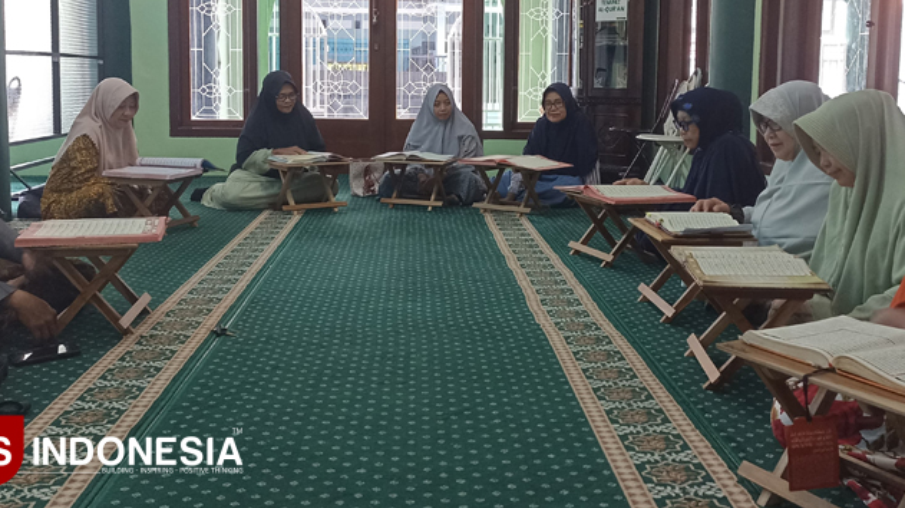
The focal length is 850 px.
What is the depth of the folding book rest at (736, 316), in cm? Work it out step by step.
Endpoints: (704, 388), (824, 282)
Real span ≈ 42.8 cm
Span in the image = √((824 − 704)² + (388 − 282)²) = 160 px
Depth = focal length × real span / span in the image = 850 × 42.8 / 160 = 227.4 cm
